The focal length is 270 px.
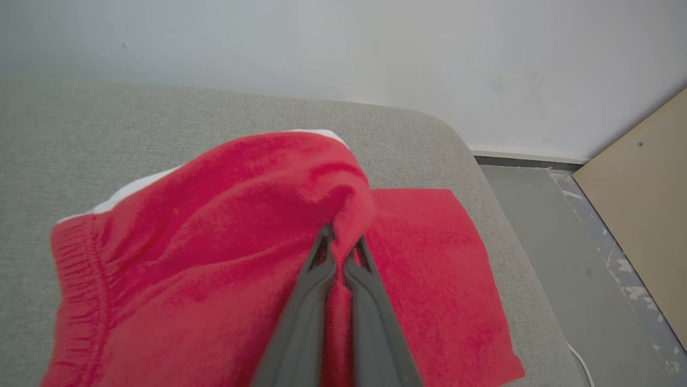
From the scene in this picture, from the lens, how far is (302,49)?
1.546 ft

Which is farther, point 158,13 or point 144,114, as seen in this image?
point 158,13

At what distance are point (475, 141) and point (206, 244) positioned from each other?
772mm

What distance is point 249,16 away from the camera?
0.417 metres

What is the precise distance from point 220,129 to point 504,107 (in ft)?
2.211

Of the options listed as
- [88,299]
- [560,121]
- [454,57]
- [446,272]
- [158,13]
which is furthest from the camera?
[560,121]

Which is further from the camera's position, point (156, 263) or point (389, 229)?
point (389, 229)

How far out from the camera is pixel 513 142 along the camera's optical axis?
0.779 meters

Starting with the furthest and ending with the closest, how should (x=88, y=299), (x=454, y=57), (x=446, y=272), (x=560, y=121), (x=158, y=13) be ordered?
1. (x=560, y=121)
2. (x=454, y=57)
3. (x=158, y=13)
4. (x=446, y=272)
5. (x=88, y=299)

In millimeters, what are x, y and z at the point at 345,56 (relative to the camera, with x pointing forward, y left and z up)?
(493, -9, 257)

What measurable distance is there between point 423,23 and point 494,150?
495 millimetres

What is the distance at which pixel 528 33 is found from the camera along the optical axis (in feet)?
1.611

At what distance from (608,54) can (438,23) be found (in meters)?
0.429

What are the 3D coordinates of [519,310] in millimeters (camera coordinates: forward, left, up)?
(218, -150, -98)

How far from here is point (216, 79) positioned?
1.627 feet

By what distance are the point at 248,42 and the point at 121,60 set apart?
0.730 feet

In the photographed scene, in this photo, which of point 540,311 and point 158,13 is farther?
point 158,13

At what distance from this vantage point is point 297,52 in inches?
18.70

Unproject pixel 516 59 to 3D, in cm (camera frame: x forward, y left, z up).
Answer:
(53.9, -36.8, 28.1)

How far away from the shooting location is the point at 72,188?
0.619 ft

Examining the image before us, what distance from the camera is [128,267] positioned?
0.154 meters

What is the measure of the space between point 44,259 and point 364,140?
10.92 inches

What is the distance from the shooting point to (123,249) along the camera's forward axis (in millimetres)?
154
